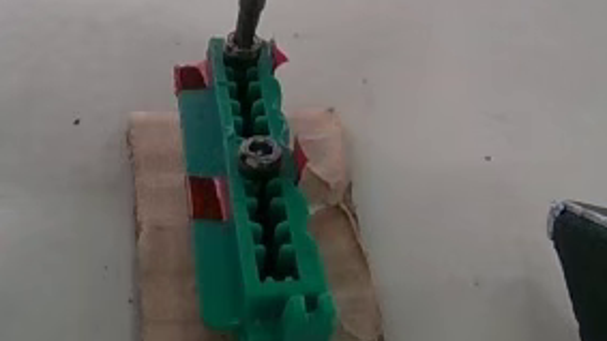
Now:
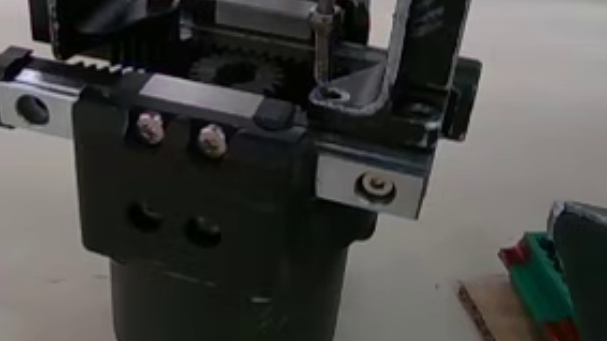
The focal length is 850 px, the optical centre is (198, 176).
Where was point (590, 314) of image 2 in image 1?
on the gripper
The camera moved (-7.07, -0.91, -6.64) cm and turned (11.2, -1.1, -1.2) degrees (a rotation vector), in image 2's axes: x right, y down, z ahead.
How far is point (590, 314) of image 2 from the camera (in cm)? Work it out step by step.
In image 1: it moves with the camera, so can't triangulate
Estimated depth: about 9.1 cm
